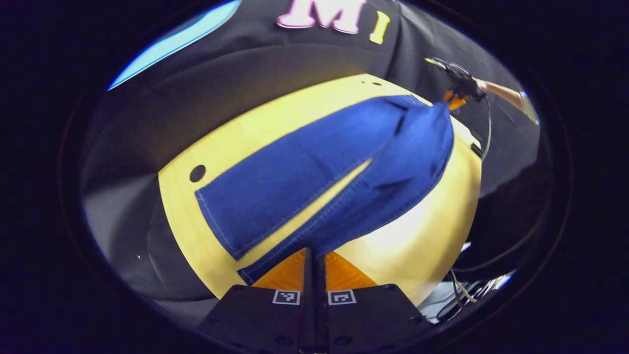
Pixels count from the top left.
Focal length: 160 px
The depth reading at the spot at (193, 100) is 21.3 cm.
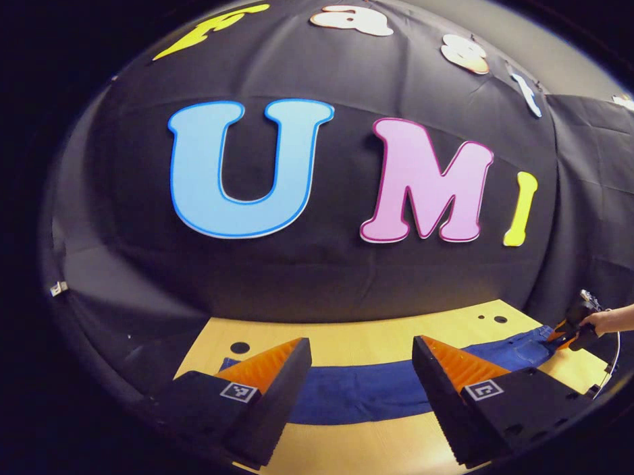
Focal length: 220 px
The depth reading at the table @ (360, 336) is 52.8 cm.
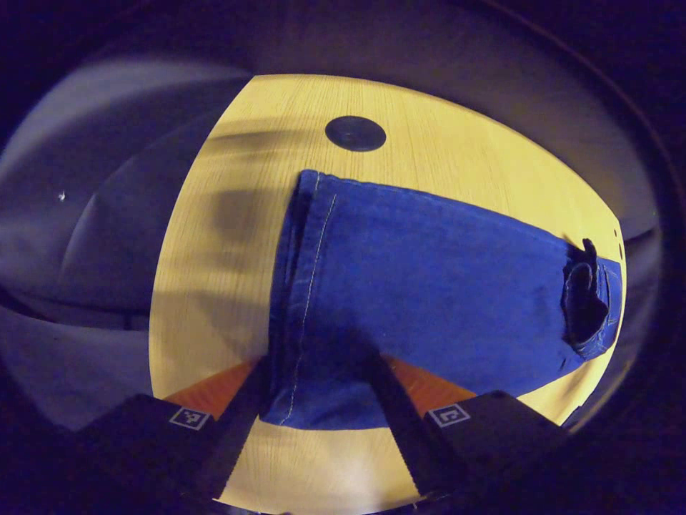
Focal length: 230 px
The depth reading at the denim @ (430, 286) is 14.6 cm.
